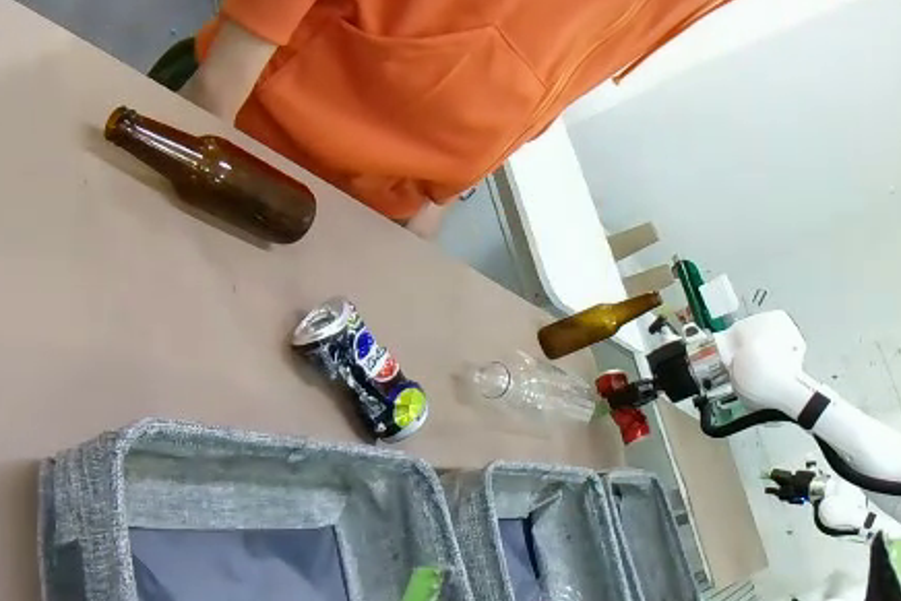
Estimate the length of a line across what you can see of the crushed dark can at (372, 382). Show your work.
Physical size: about 13.2 cm
Edges: (309, 312), (416, 430)
Size in the image = sqrt((416 - 309)^2 + (430 - 312)^2) = 159 px
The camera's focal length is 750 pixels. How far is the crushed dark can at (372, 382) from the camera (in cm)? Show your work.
Distance = focal length * physical size / size in the image = 750 * 13.2 / 159 = 62.3 cm
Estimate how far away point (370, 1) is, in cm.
63.7
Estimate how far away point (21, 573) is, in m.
0.30
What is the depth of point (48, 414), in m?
0.35
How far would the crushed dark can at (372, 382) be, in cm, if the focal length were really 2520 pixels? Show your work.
Distance = focal length * physical size / size in the image = 2520 * 13.2 / 159 = 209.2 cm
